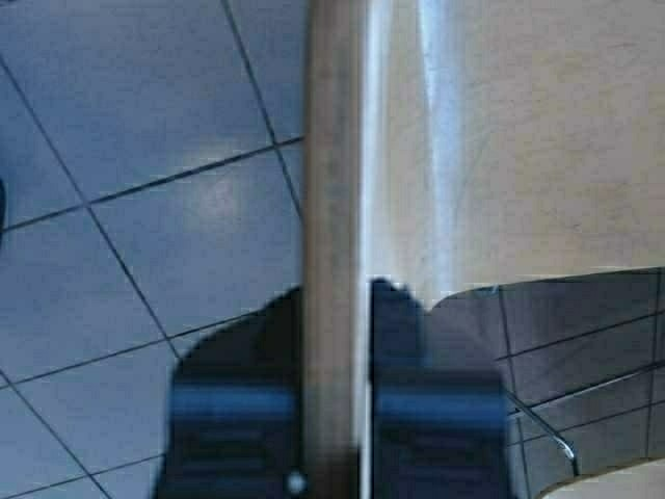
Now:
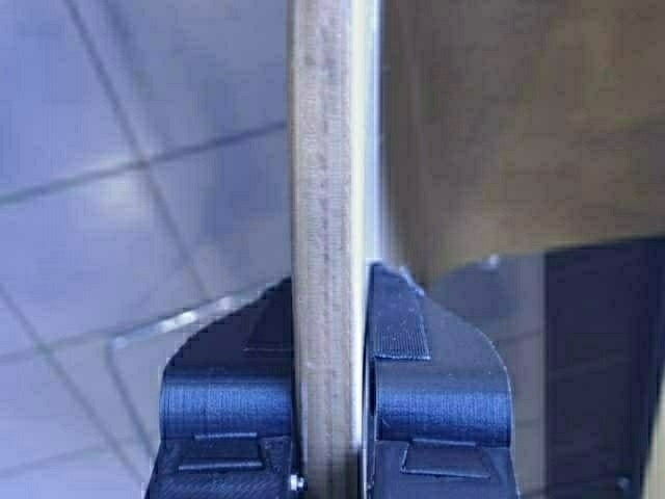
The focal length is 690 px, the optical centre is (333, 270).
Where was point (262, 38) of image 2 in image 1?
out of view
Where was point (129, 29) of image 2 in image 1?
out of view
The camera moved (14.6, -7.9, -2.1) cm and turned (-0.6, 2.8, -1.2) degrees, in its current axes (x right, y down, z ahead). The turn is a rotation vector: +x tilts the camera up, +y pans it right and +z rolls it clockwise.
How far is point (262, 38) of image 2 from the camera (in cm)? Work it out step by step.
In image 1: out of view, so can't triangulate
Depth by eye ≈ 84.9 cm
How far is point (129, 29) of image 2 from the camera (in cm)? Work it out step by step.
In image 1: out of view, so can't triangulate
Depth by eye ≈ 82.1 cm
